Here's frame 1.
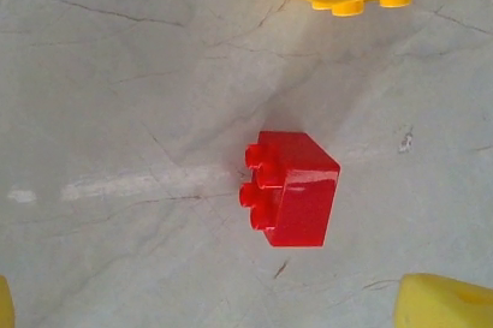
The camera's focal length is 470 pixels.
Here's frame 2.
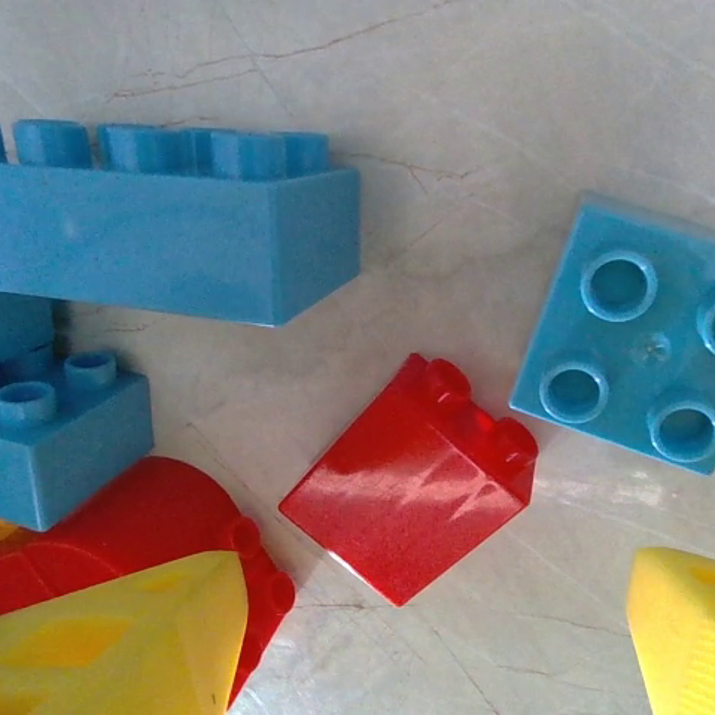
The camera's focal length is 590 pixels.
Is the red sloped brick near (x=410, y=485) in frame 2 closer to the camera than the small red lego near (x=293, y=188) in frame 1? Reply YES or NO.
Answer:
YES
